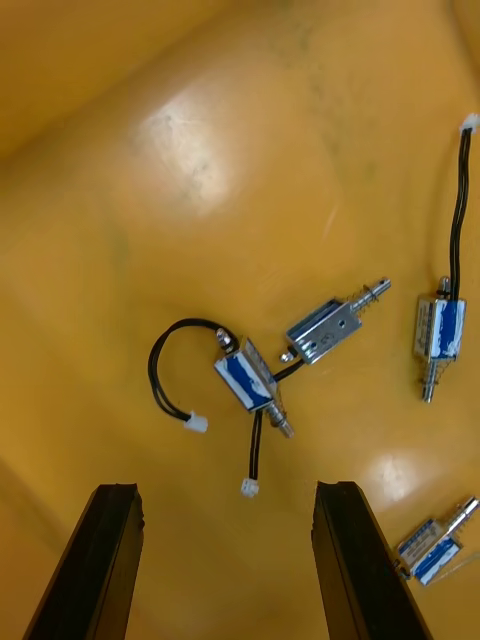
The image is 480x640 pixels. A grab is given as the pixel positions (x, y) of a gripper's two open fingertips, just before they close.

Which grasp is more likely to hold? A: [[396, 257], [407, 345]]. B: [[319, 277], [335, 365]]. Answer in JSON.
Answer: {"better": "B", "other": "slips"}

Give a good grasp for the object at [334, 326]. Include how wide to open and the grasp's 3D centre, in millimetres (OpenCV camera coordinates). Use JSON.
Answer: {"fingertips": [[318, 279], [360, 341]], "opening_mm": 36, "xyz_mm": [50, 1, 177]}

